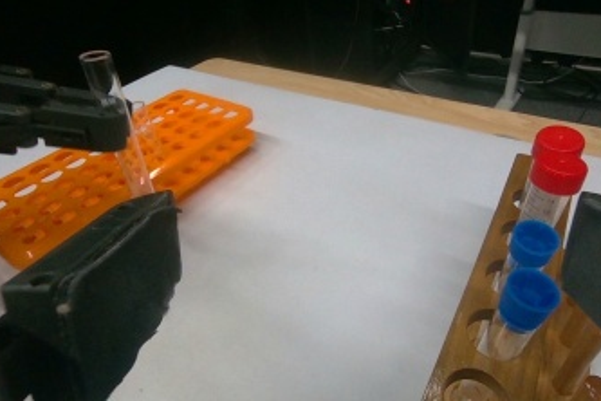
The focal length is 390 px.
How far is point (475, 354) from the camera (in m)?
0.150
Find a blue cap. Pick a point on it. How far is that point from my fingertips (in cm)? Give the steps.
Where the fingertips would meet: at (360, 207), depth ~ 11.2 cm
Blue cap: at (531, 297), depth ~ 12.7 cm
Ahead = object depth - fingertip depth = 12.7 - 11.2 = 1.5 cm
Right of the fingertips ~ 5.7 cm
Down from the fingertips ~ 3.0 cm
Straight-line distance = sqrt(ahead**2 + right**2 + down**2) = sqrt(1.5**2 + 5.7**2 + 3.0**2) = 6.6 cm
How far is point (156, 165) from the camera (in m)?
0.347
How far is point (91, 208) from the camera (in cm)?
30.4
